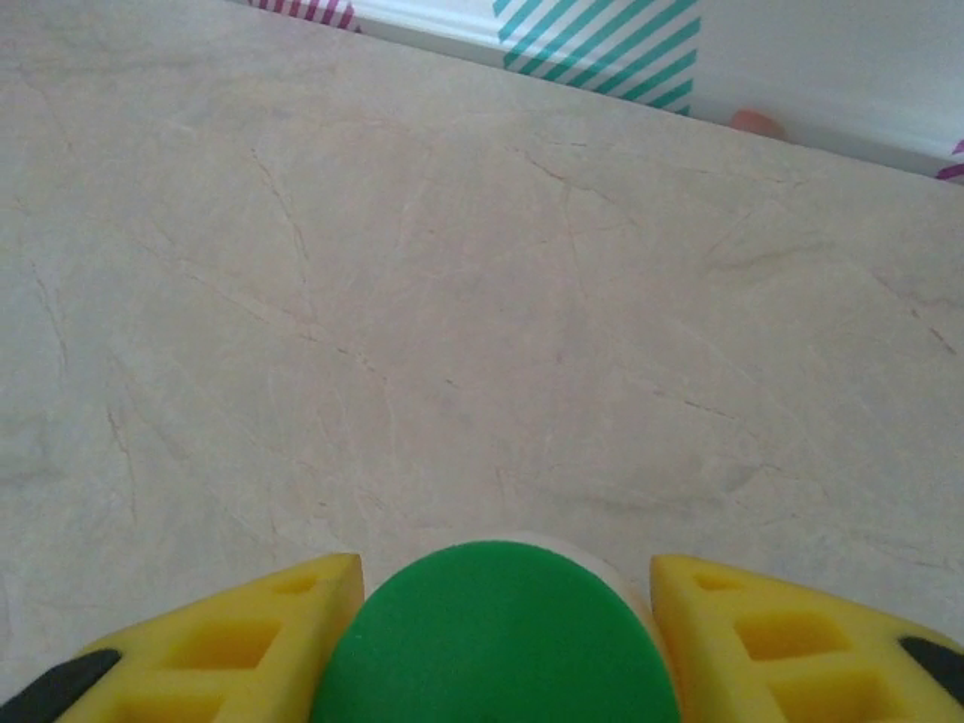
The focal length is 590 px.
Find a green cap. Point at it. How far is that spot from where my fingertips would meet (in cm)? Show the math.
Where the fingertips would meet: at (484, 586), depth ≈ 9.3 cm
Green cap: at (493, 631), depth ≈ 6.6 cm
Ahead = object depth − fingertip depth = 6.6 − 9.3 = -2.7 cm
Right of the fingertips ≈ 0.1 cm
Down from the fingertips ≈ -0.5 cm
Distance = √(ahead² + right² + down²) = √((-2.7)² + 0.1² + (-0.5)²) = 2.7 cm
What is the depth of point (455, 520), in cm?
18.1
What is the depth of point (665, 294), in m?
0.20
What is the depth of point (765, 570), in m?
0.16
